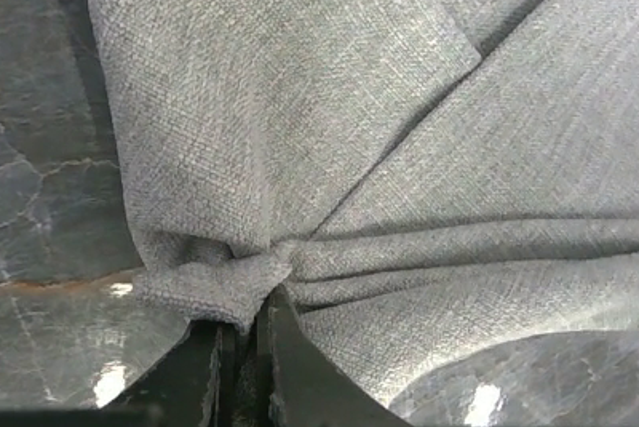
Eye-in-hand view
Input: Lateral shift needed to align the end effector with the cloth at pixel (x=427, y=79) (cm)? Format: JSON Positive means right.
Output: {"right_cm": 4.5}
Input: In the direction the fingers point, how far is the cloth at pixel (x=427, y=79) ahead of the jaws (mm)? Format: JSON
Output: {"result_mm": 48}
